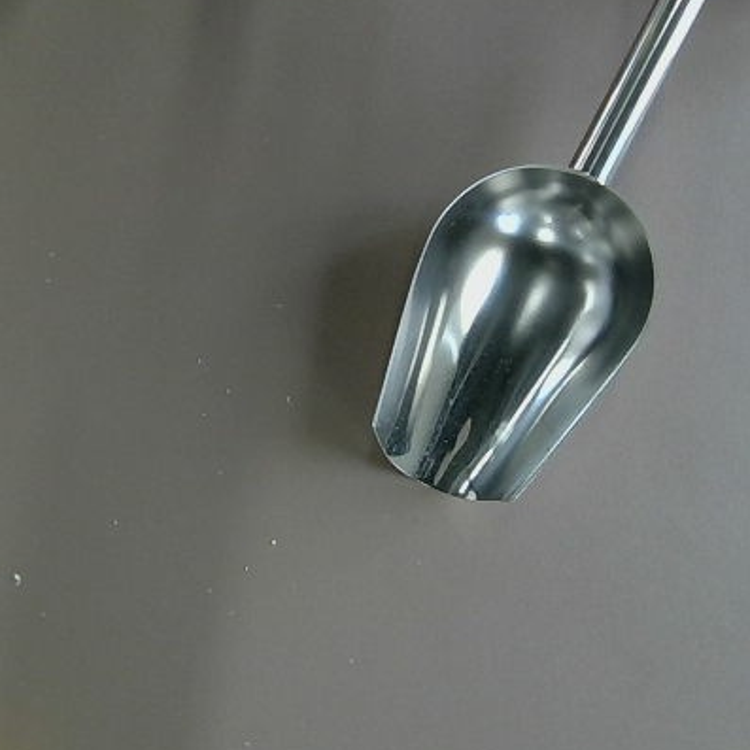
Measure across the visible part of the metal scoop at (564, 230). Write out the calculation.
Actual size ≈ 8.1 cm
Opposite edges: (468, 189), (650, 267)
Size in the image = sqrt((650 - 468)^2 + (267 - 189)^2) = 198 px
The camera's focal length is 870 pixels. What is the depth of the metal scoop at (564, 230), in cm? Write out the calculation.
Depth = focal length * actual size / size in the image = 870 * 8.1 / 198 = 35.6 cm
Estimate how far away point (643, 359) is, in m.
0.398
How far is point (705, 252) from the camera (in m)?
0.404
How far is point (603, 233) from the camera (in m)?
0.365
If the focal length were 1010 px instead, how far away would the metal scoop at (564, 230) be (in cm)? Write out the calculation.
Depth = focal length * actual size / size in the image = 1010 * 8.1 / 198 = 41.3 cm
